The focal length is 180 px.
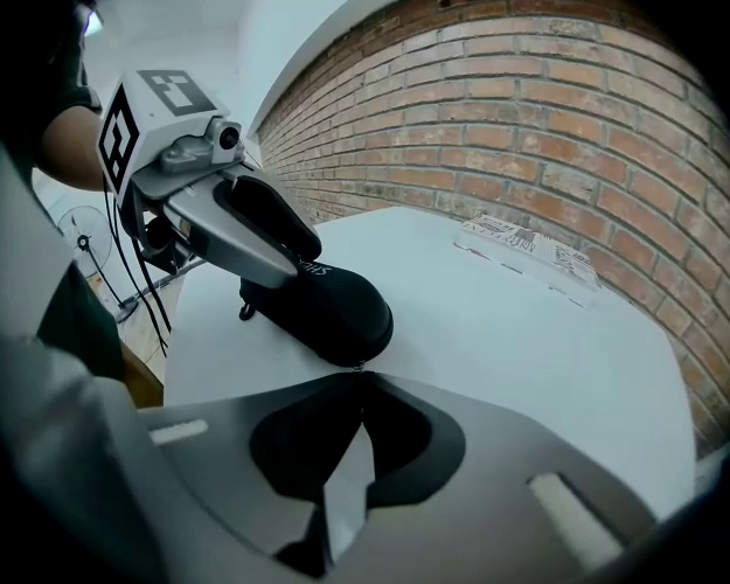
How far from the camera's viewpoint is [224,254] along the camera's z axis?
87mm

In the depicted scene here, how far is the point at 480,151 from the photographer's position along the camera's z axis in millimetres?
291

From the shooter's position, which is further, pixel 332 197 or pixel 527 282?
pixel 332 197

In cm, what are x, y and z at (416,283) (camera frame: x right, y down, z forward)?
(6.4, -1.1, 21.4)

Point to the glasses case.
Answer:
(325, 317)

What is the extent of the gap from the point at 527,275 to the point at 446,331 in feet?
0.622

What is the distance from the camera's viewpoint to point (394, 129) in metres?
0.418

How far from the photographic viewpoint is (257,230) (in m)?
0.099

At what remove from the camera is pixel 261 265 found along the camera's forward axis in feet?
0.320

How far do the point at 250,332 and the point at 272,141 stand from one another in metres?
1.873

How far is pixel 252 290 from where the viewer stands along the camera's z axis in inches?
5.45

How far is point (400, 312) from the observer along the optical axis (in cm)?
17.7

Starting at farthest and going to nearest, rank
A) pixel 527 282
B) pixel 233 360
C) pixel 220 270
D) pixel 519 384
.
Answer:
pixel 220 270, pixel 527 282, pixel 233 360, pixel 519 384

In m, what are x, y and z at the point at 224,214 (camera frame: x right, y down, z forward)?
(-0.085, -0.047, 0.085)

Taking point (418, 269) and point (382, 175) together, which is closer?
point (418, 269)

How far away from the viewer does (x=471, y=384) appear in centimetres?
11.4

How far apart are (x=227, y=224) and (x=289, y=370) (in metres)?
0.113

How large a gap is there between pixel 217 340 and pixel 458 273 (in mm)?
300
